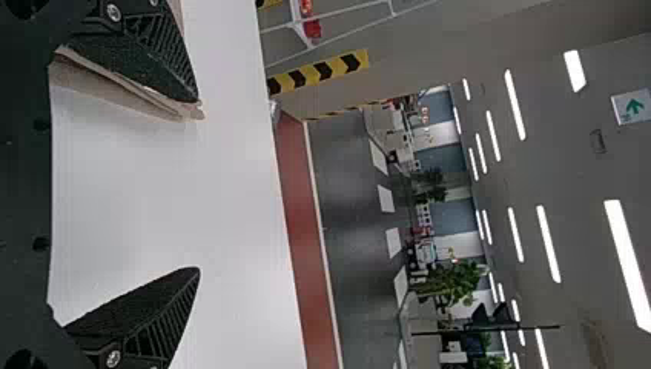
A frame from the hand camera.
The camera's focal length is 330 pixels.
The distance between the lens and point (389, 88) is 2.62 m.
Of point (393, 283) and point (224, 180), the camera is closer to point (224, 180).
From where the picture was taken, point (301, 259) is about 2.72 m away.
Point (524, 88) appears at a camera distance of 5.34 m.
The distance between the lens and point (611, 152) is 3.17 m.
